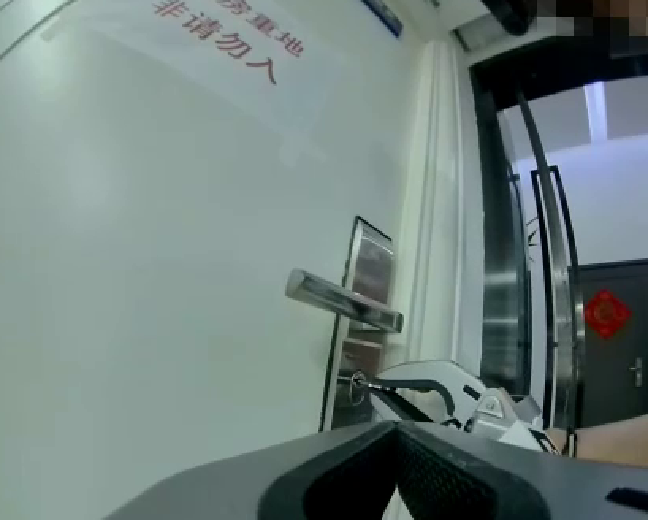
Locate a handle and estimate the distance from the camera (cm). -> [343, 300], 19.4 cm
Does this frame include the key? True or false? -> true
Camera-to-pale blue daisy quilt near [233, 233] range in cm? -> not in this picture
